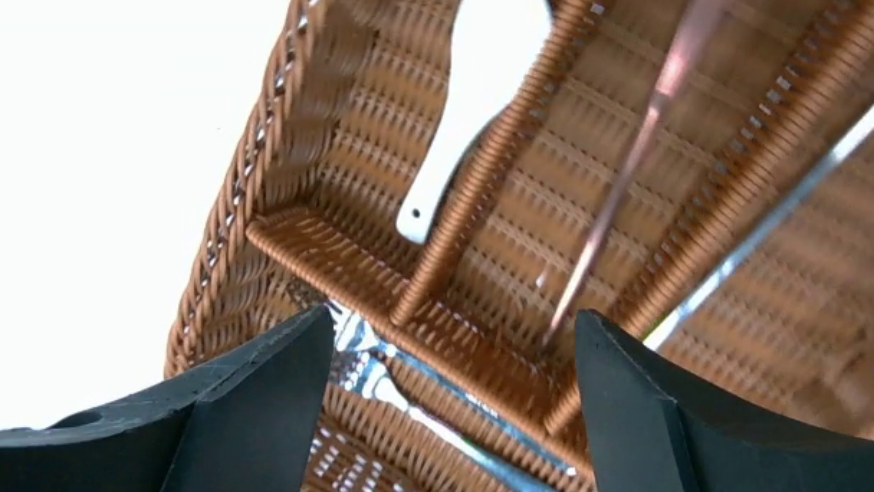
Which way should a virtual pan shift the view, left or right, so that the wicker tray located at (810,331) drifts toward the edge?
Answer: left
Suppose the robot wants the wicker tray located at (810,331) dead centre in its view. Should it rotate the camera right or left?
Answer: right
